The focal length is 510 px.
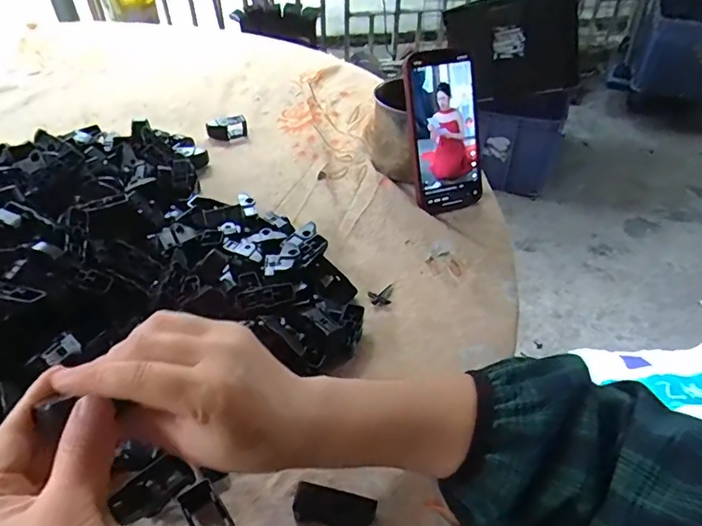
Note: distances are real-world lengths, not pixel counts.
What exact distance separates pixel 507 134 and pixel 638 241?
0.624 metres

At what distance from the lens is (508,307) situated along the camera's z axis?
45.0 cm

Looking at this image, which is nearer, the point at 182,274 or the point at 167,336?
the point at 167,336

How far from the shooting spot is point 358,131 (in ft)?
2.188

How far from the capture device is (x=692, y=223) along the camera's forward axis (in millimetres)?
1964

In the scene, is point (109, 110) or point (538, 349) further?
point (538, 349)

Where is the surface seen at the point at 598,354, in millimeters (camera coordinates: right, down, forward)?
(698, 257, 1425)

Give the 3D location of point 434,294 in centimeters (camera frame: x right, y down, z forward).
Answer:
(7.7, 2.9, 46.1)

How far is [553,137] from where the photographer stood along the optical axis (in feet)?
6.875

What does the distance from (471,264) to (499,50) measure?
5.328 feet

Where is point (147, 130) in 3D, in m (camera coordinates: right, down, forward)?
(-0.235, -0.153, 0.584)

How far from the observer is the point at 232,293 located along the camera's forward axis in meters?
0.417

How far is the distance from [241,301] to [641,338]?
146.1 cm

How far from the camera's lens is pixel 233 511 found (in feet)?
1.041

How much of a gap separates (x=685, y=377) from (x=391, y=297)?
3.842 ft

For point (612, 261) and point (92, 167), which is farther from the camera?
point (612, 261)

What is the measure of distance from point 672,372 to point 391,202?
1.139 meters

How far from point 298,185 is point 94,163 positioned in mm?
210

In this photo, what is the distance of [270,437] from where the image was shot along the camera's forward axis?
0.253m

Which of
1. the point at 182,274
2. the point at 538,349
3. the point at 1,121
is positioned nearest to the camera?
the point at 182,274

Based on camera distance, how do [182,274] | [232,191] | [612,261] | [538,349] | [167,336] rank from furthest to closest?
[612,261], [538,349], [232,191], [182,274], [167,336]

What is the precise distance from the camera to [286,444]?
25.9 cm

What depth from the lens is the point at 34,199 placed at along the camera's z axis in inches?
17.23
